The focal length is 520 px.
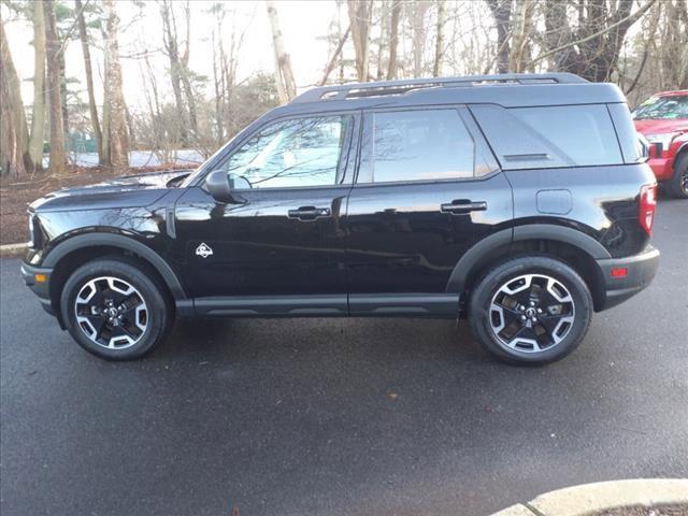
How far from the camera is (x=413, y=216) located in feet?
11.1

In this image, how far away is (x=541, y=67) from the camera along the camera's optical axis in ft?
46.4

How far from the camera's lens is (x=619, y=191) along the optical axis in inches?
129

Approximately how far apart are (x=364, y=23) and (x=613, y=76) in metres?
9.40

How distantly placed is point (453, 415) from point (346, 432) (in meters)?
0.65

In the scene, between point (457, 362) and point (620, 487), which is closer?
point (620, 487)

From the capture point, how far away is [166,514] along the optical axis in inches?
95.1

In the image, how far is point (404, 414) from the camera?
123 inches

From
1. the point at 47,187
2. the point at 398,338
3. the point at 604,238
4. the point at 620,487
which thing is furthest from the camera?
the point at 47,187

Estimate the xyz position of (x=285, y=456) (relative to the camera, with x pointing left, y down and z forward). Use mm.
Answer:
(314, 1062, 2783)

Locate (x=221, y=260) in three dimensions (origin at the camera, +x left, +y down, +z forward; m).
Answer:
(0.84, 0.02, 3.60)

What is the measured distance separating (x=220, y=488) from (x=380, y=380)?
4.32 feet

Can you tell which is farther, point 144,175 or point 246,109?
point 246,109

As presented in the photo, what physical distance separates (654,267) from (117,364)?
12.6 ft

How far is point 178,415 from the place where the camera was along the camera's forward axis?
320cm

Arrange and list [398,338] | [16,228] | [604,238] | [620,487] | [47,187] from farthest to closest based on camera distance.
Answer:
[47,187] → [16,228] → [398,338] → [604,238] → [620,487]

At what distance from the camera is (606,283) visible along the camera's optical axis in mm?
3414

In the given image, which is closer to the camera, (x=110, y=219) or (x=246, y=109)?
(x=110, y=219)

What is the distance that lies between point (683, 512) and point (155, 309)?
3.26m

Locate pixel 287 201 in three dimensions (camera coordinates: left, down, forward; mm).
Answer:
(378, -378, 3477)

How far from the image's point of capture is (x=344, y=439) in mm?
2904

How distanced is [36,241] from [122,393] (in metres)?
1.33

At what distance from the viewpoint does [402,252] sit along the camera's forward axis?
346cm
